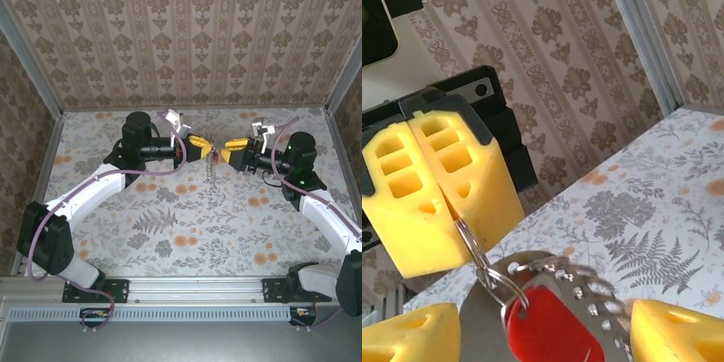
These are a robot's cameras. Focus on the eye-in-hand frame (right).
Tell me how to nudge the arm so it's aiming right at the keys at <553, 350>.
I'd say 0.3 cm right and 3.2 cm down.
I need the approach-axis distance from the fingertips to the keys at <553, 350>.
Estimated 1.8 cm.
